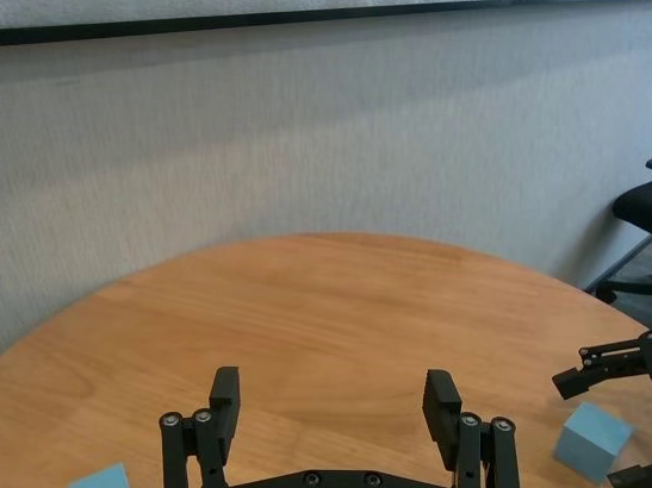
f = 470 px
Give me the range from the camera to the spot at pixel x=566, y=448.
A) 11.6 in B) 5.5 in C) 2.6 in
A
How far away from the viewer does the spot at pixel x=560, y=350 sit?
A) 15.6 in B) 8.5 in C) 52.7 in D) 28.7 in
A
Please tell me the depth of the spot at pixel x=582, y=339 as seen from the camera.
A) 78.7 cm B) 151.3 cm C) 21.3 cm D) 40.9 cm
D
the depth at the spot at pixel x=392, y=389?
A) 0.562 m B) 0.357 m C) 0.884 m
B
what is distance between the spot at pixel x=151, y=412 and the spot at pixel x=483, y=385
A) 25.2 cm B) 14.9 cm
A
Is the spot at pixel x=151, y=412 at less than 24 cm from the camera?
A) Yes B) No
B
